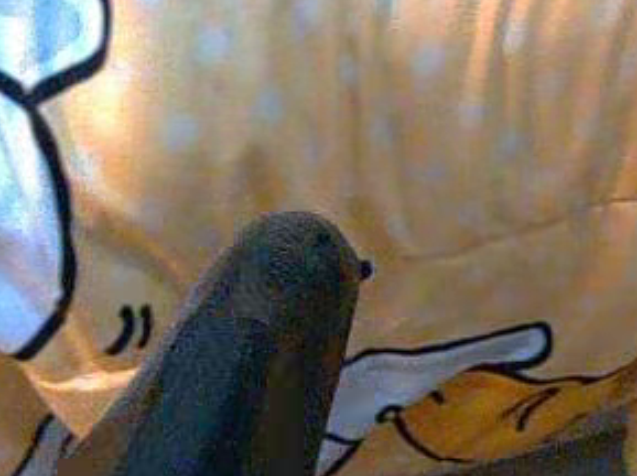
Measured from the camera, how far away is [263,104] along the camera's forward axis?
0.29 m

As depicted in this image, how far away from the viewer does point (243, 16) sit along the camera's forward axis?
0.921 feet

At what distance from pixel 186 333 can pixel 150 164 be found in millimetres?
221

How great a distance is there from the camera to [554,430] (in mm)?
530

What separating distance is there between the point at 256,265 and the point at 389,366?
34.3cm

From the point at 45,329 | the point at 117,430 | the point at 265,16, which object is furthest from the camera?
the point at 45,329

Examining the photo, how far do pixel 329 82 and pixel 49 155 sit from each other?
8.9 centimetres

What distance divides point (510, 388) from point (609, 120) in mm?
199

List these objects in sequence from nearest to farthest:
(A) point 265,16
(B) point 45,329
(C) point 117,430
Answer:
(C) point 117,430 < (A) point 265,16 < (B) point 45,329

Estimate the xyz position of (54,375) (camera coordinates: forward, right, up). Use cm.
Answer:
(34.3, -9.4, -5.0)

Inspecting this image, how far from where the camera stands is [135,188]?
0.29m

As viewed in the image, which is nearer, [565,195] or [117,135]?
[117,135]

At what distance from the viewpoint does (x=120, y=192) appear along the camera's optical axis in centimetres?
29.5

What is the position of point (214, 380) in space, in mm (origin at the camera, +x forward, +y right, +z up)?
(70, -8, -11)

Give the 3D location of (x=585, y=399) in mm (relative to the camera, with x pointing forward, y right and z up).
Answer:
(489, 148, -91)

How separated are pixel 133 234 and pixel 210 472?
247mm

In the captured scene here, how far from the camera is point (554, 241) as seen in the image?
35.6 centimetres

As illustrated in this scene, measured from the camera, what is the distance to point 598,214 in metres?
0.35

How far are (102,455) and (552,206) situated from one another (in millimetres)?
291

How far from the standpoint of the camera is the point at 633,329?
0.42m

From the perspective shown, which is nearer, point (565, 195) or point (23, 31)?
point (23, 31)

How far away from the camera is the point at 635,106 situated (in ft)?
1.00

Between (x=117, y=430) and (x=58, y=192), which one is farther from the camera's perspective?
(x=58, y=192)
